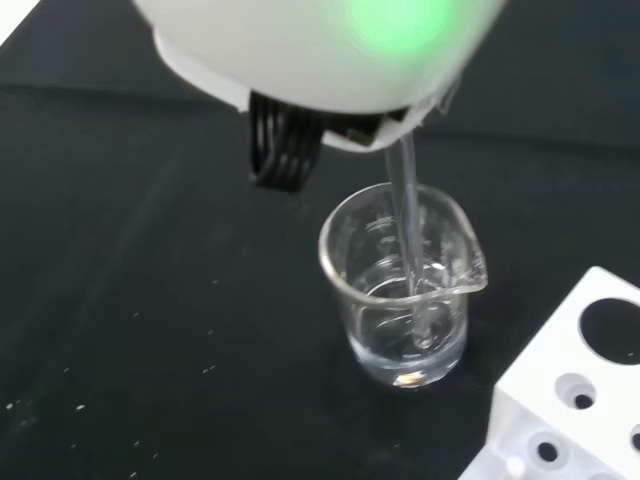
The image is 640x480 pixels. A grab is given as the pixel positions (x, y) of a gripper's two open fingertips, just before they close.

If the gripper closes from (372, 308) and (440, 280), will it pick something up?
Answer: No

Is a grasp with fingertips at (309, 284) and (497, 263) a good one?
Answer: Yes

